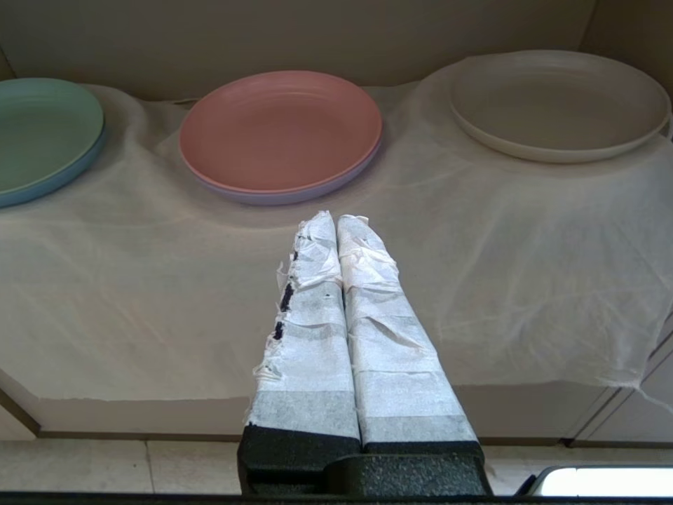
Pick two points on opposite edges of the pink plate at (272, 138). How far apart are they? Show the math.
True size ≈ 19.2 cm
Edges: (180, 150), (382, 125)
Size in pixels = √((382 - 180)² + (150 - 125)²) = 204 px
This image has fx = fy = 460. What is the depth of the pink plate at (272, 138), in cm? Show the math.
Depth = focal length · true size / size in pixels = 460 · 19.2 / 204 = 43.3 cm
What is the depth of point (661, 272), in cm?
40.3
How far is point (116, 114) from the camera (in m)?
0.52
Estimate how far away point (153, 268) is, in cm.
38.7
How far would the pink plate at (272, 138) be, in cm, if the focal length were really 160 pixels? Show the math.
Depth = focal length · true size / size in pixels = 160 · 19.2 / 204 = 15.1 cm
